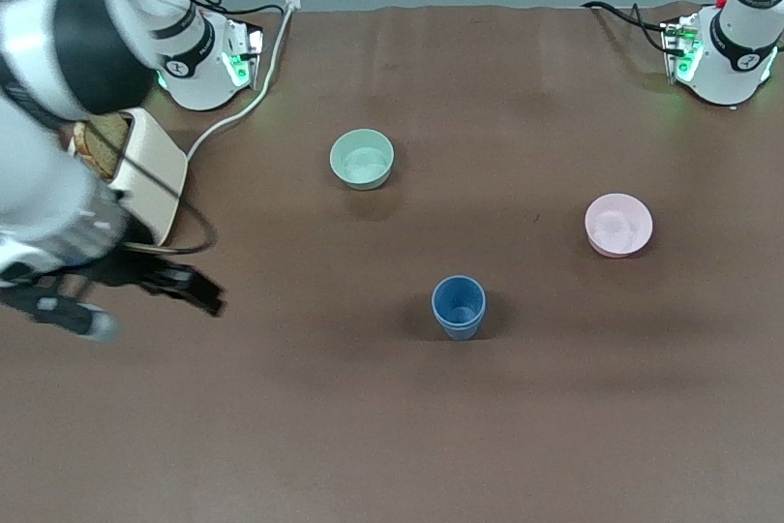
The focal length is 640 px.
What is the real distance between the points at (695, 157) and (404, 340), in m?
0.668
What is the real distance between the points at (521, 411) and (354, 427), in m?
0.281
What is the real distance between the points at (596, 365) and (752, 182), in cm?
48.1
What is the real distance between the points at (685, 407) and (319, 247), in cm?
70.7
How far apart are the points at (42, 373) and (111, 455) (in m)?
0.205
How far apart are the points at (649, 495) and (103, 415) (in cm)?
92.1
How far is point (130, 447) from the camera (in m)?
1.066
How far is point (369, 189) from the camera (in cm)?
122.2
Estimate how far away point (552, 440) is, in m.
1.054
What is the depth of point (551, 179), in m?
1.231
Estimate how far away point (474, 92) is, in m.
1.294
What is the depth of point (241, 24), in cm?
134.9
